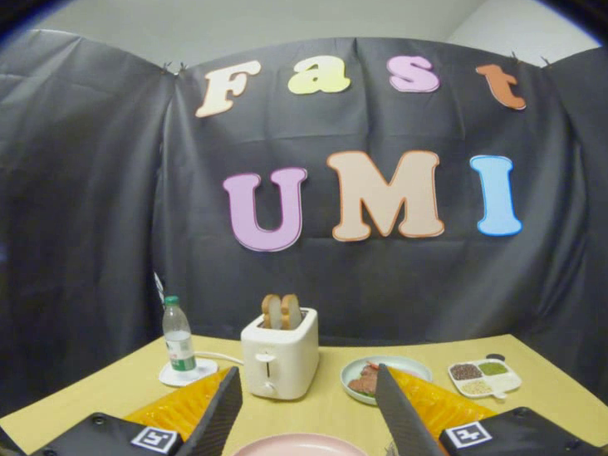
Comparing the white toaster at pixel (279,357) with the spot at pixel (262,250), the object at greater depth is the spot at pixel (262,250).
Behind the spot at pixel (185,370), at a greater camera distance, sits the spot at pixel (133,163), by 16.2in.
Of the spot at pixel (206,318) and the divided white tray at pixel (484,374), the more remote from the camera is the spot at pixel (206,318).
